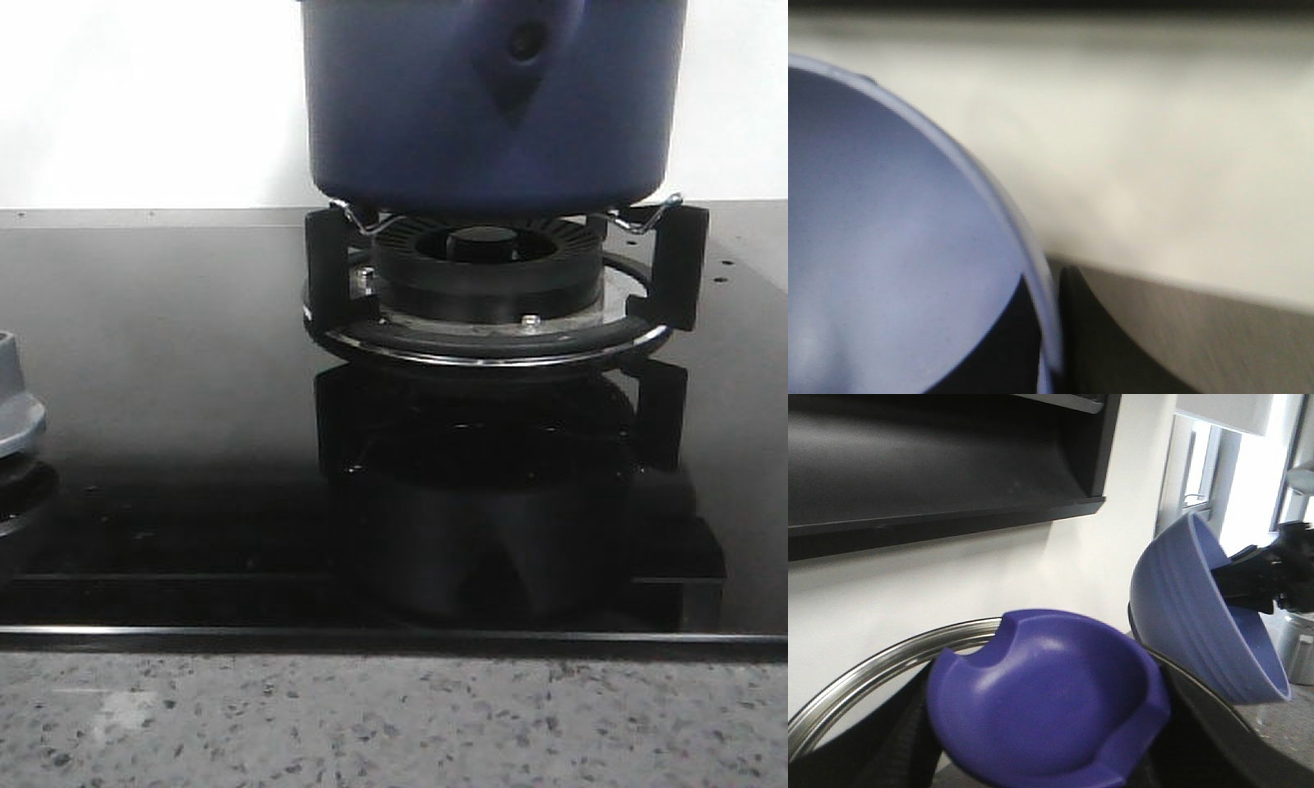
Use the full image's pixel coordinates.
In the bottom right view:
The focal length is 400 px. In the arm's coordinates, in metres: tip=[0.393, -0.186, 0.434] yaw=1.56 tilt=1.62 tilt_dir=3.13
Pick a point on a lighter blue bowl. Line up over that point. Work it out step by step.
Lighter blue bowl: pixel (1198, 616)
Where the gripper would land: (1050, 689)
Gap right in the image ≈ 0.093 m
Gap up in the image ≈ 0.127 m
Image right, in the arm's axes = (cos(yaw), sin(yaw)) = (cos(1.56), sin(1.56)) = (0.011, 1.000)
Image up, in the arm's axes = (-sin(yaw), cos(yaw)) = (-1.000, 0.011)
Move = gap right · image right + gap up · image up = 0.093 · (0.011, 1.000) + 0.127 · (-1.000, 0.011) = (-0.126, 0.094) m
Goal = tip + move = (0.393, -0.186) + (-0.126, 0.094) = (0.267, -0.092) m
Distance to move = √((-0.126)² + 0.094²) = 0.157 m
Lined up already (within 0.02 m)? 0.157 ≥ 0.02, so no
